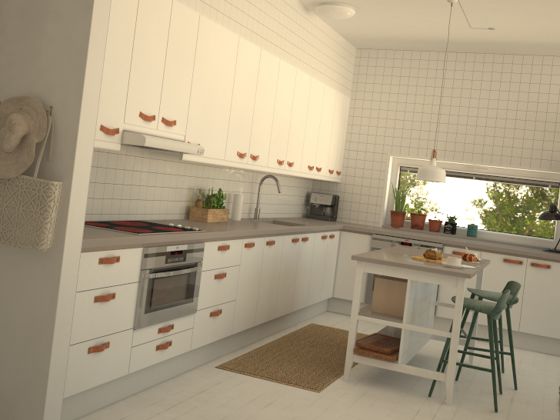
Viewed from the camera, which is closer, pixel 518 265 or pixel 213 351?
pixel 213 351

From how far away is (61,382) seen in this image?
3.15 metres

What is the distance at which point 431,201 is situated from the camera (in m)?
7.52

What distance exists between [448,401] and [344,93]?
3913 mm

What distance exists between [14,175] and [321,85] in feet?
13.6

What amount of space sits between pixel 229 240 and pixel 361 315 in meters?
1.04

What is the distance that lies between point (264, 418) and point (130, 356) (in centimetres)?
81

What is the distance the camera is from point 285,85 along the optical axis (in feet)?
19.2

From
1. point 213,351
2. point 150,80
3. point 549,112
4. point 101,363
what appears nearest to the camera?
point 101,363

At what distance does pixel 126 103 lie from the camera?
12.4 feet

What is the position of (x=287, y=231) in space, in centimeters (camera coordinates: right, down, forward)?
(6, 18, 563)

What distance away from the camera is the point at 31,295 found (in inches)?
122

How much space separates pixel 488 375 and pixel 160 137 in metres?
3.16

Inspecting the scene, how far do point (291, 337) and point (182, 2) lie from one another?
9.74 ft

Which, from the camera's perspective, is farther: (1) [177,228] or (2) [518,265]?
(2) [518,265]

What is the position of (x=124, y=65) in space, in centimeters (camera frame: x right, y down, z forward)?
(-86, -80, 370)

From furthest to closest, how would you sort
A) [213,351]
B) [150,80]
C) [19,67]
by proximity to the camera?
1. [213,351]
2. [150,80]
3. [19,67]

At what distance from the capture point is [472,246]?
6.62 m

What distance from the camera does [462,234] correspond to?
7360 mm

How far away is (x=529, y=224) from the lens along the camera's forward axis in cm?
715

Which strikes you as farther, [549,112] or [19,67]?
[549,112]

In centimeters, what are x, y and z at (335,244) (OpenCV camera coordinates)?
(56, 35, 703)

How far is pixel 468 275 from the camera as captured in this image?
14.4 ft
